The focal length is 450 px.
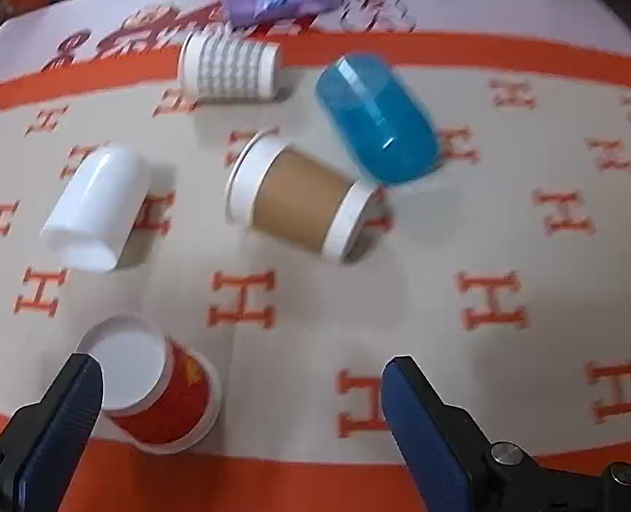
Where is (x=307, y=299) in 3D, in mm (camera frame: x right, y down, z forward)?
(-5, 30, 312)

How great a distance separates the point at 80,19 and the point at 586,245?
80.2cm

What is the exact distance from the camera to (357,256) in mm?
329

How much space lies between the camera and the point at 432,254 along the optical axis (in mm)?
327

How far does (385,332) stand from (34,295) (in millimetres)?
284

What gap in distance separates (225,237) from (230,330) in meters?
0.080

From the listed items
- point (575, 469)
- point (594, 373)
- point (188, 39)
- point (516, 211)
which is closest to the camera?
point (575, 469)

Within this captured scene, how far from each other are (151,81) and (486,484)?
1.714 feet

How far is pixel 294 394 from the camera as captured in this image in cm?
27.6

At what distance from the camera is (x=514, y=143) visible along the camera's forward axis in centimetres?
38.6

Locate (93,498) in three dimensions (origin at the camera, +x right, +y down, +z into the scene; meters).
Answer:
(-0.139, 0.162, 0.236)

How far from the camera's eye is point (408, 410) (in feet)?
0.342

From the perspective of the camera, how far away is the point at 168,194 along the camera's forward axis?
373 mm

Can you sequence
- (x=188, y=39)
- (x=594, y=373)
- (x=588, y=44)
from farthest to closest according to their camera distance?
(x=588, y=44) > (x=188, y=39) > (x=594, y=373)

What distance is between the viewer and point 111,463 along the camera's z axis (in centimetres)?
25.0

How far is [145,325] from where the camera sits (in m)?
0.220

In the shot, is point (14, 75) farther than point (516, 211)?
Yes

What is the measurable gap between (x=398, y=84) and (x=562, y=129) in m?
0.190

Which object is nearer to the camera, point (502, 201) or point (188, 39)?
point (502, 201)

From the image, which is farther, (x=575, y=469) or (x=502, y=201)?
(x=502, y=201)

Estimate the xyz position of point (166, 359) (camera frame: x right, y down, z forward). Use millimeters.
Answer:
(-73, 52, 211)

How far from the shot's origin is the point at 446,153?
1.249ft

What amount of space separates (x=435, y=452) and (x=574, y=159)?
0.387m
